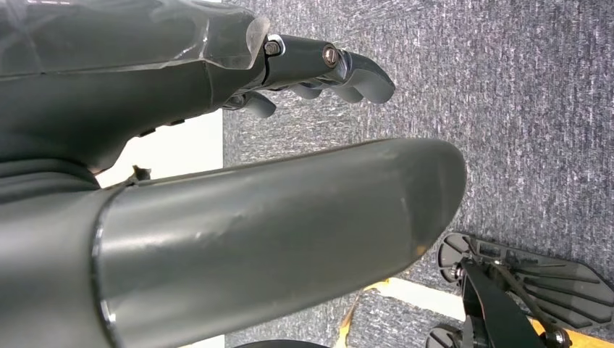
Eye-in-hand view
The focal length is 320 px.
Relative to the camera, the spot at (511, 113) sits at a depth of 50.5 cm.
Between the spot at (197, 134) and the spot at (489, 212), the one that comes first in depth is the spot at (489, 212).
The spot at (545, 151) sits 47.7 cm from the camera.
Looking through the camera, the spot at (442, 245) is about 59.0 cm away.
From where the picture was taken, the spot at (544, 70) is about 47.2 cm away.
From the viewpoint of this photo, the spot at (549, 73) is 46.8 cm away.
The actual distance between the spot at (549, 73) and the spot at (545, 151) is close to 11.7 cm.
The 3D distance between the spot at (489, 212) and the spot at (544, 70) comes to 23.7 cm.
